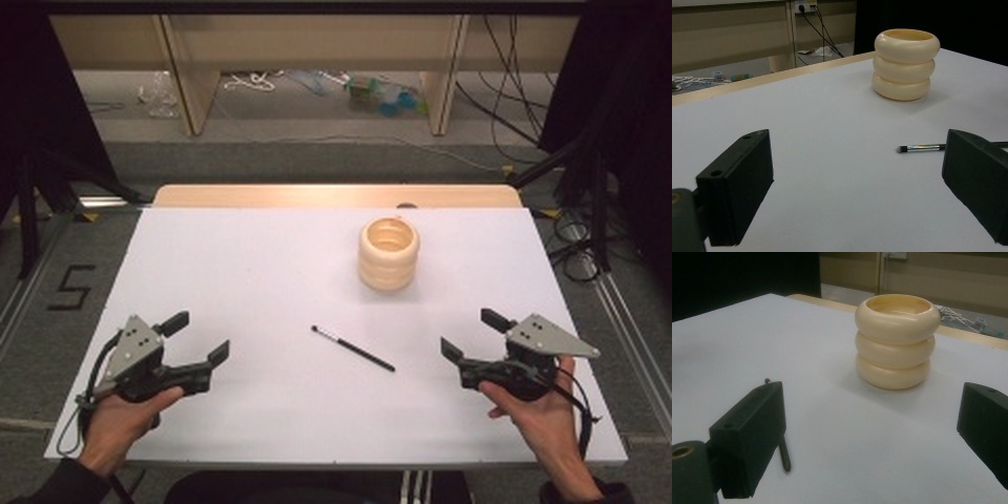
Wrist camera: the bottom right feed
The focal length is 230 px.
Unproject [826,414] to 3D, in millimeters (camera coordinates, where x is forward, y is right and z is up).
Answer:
(271, -15, -43)

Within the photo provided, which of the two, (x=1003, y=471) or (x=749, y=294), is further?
(x=749, y=294)

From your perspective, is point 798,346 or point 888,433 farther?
point 798,346

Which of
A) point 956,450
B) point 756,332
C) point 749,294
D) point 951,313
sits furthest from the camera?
point 951,313

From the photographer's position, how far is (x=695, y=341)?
43.8 cm

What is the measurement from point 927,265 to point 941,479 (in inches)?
64.55

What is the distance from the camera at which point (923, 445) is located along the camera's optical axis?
22.9cm

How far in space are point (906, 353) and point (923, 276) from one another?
5.070 ft

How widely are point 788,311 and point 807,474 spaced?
17.19 inches

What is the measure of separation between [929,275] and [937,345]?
1373 millimetres

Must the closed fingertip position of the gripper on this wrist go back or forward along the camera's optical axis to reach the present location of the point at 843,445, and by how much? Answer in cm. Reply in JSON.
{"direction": "forward", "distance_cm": 12.2}

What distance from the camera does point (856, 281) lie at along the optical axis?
1.853 metres

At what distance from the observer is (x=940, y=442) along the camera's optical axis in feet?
0.757

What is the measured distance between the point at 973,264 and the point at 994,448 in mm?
1651

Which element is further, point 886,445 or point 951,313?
point 951,313

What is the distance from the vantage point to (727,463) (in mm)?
67

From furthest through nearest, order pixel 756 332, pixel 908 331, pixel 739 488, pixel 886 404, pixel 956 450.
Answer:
pixel 756 332 > pixel 886 404 > pixel 908 331 > pixel 956 450 > pixel 739 488

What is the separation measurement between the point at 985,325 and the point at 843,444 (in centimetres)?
221.0

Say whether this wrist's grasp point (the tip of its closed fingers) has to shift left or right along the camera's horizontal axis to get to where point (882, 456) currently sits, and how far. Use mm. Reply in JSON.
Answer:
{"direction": "right", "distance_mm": 28}

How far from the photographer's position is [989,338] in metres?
0.450

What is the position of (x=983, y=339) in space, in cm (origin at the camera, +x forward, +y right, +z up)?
(44.7, 29.0, 7.8)

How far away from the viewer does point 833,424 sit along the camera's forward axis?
0.846 ft

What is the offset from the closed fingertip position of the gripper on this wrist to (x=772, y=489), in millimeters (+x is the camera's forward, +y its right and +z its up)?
(88, -73, -91)

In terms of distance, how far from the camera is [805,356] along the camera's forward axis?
1.250ft

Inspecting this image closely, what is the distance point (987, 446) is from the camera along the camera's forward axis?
0.256ft

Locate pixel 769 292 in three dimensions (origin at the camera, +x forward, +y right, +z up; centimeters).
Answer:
(113.5, -34.7, 42.1)

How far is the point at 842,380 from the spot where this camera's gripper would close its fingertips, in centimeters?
21.2
